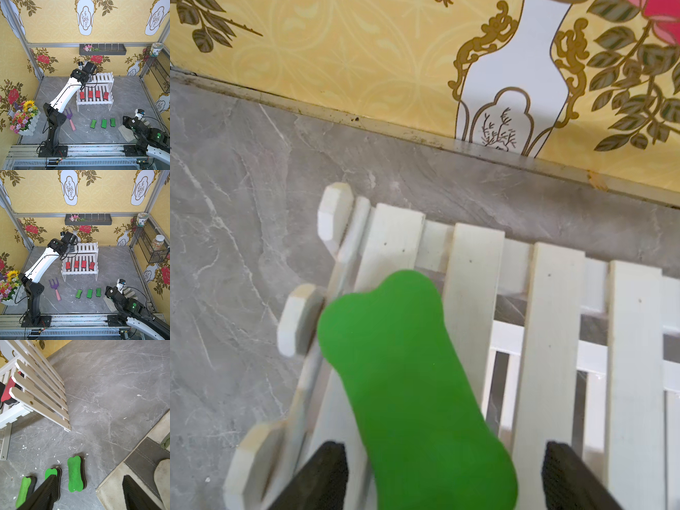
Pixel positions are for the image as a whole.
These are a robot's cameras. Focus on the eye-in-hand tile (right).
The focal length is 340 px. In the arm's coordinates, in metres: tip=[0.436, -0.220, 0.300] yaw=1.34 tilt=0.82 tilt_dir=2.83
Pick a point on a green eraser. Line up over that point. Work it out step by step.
Green eraser: at (402, 395)
Where the gripper would land: (439, 461)
Gap right in the picture ~ -0.011 m
Gap up in the picture ~ 0.016 m
Picture right, in the arm's axes = (cos(yaw), sin(yaw)) = (cos(1.34), sin(1.34)) = (0.229, 0.973)
Picture up, in the arm's axes = (-sin(yaw), cos(yaw)) = (-0.973, 0.229)
Move = gap right * picture right + gap up * picture up = -0.011 * (0.229, 0.973) + 0.016 * (-0.973, 0.229) = (-0.018, -0.007) m
Goal = tip + move = (0.436, -0.220) + (-0.018, -0.007) = (0.418, -0.227) m
Length of the move = sqrt((-0.018)**2 + (-0.007)**2) = 0.019 m
Already lined up (within 0.02 m)? 0.019 < 0.02, so yes
